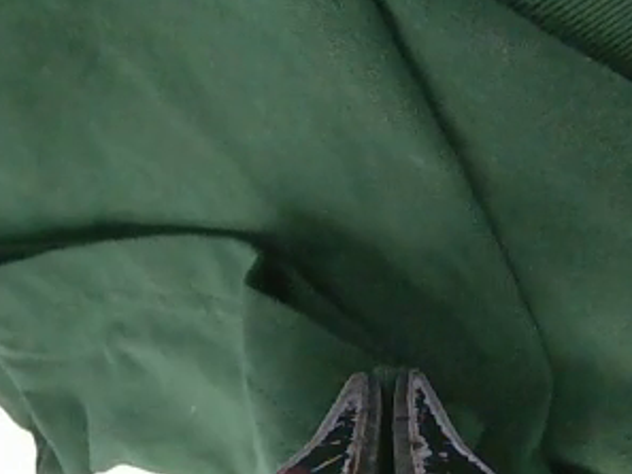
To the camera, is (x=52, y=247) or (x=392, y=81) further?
(x=52, y=247)

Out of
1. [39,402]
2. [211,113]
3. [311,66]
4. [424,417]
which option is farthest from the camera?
[39,402]

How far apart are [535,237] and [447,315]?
0.03 meters

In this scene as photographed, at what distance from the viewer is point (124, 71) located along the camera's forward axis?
0.16 m

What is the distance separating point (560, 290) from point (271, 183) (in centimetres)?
5.8

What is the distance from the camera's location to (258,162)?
0.526 ft

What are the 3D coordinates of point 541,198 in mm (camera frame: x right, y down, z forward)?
(37, -6, 133)

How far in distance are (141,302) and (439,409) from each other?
0.11 m

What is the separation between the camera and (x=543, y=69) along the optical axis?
0.12 m

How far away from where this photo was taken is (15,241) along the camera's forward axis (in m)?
0.21

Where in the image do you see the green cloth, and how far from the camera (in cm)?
(262, 143), 15.6 cm

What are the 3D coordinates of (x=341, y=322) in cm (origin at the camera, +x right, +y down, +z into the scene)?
(0.6, 1.8, 17.6)

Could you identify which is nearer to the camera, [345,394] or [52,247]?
[345,394]

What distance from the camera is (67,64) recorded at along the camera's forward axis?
0.539 ft

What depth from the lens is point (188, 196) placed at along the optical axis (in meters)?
0.18

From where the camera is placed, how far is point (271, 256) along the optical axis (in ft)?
0.58

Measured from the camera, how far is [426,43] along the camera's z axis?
124mm

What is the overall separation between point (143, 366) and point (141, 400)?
1.8 centimetres
